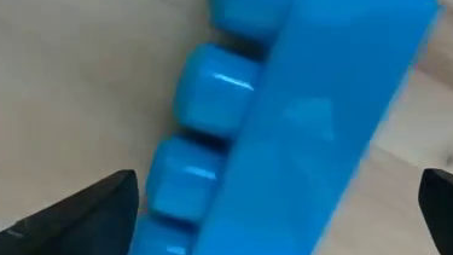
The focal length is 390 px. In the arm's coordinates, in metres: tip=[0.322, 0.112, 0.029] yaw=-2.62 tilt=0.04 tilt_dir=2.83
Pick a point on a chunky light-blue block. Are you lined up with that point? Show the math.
Chunky light-blue block: at (338, 18)
Spot straight below the gripper: (287, 175)
Offset right in the image ≈ 0.011 m
Offset up in the image ≈ 0.045 m
Image right, in the arm's axes = (cos(yaw), sin(yaw)) = (cos(-2.62), sin(-2.62)) = (-0.867, -0.498)
Image up, in the arm's axes = (-sin(yaw), cos(yaw)) = (0.498, -0.867)
Move = offset right · image right + offset up · image up = 0.011 · (-0.867, -0.498) + 0.045 · (0.498, -0.867) = (0.013, -0.044) m
Target = tip + move = (0.322, 0.112) + (0.013, -0.044) = (0.335, 0.068) m
Length of the move = √(0.013² + (-0.044)²) = 0.046 m
Lined up (within 0.02 m)? 0.046 ≥ 0.02, so no
